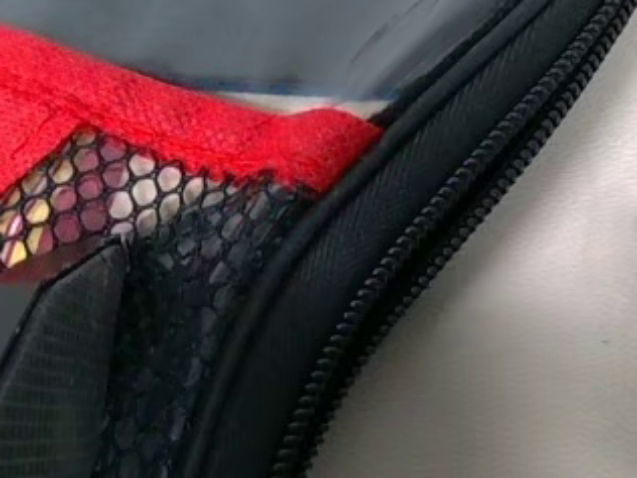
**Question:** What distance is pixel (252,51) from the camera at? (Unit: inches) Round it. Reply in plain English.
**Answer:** The depth is 5 inches.

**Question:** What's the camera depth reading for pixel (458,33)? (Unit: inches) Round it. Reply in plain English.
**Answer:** Roughly 4 inches.

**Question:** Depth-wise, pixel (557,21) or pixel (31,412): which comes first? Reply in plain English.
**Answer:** It looks like pixel (31,412) is nearer.

